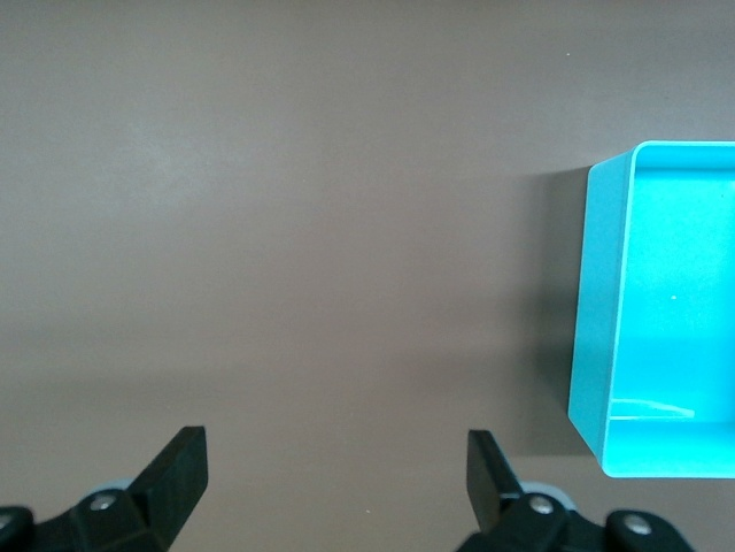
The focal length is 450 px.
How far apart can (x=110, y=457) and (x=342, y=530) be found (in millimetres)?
300

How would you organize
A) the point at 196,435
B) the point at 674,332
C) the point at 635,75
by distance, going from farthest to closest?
1. the point at 674,332
2. the point at 635,75
3. the point at 196,435

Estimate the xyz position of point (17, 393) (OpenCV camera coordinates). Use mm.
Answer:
(-423, 139, 528)

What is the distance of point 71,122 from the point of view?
48.5cm

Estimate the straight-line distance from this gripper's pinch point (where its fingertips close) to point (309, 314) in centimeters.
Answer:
35.6

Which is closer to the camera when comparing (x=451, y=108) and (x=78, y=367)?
(x=451, y=108)

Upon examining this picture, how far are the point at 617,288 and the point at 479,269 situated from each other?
0.142 m

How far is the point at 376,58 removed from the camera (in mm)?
475

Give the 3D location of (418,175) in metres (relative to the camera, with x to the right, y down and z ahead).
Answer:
(0.053, -0.113, 0.492)

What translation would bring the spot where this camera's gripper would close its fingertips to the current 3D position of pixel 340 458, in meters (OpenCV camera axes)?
(-0.026, 0.159, 0.375)

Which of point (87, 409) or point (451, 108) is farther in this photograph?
point (87, 409)

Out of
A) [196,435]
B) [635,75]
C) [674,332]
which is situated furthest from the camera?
[674,332]

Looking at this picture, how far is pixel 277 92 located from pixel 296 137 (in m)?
0.052

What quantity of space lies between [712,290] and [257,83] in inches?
22.18

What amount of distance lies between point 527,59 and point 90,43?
1.545 feet

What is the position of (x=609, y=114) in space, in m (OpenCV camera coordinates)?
(0.262, -0.179, 0.483)

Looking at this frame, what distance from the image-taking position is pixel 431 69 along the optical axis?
1.565 ft

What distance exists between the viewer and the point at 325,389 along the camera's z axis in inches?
20.74

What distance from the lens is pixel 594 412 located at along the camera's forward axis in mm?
459

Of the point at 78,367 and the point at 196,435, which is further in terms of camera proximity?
the point at 78,367

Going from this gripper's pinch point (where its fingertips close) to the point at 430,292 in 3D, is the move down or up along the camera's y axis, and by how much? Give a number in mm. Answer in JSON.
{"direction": "up", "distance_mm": 43}

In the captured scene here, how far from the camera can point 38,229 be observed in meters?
0.501

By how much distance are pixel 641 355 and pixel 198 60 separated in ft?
1.974

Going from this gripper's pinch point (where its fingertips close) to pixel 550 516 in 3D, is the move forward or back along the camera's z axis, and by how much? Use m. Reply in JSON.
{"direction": "back", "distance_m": 0.064}

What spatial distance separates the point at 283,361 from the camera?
1.712 ft

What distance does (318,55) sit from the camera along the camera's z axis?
1.558 feet

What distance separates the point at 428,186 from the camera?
1.621 ft
